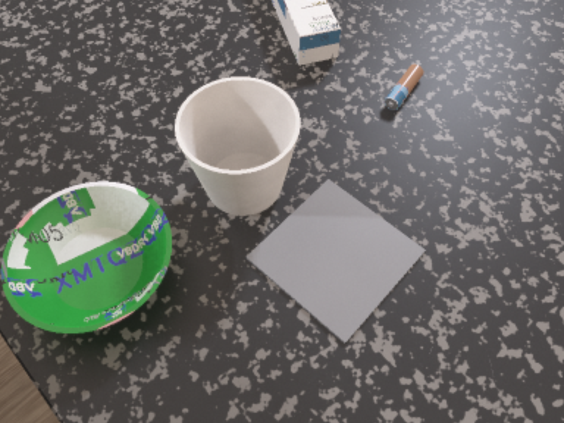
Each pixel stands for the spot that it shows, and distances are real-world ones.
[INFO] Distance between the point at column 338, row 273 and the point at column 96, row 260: 0.18 metres
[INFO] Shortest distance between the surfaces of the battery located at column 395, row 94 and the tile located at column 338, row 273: 0.10 metres
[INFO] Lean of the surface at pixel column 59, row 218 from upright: 41 deg
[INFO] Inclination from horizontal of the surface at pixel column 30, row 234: 55 deg
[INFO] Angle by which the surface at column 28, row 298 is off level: 52 deg
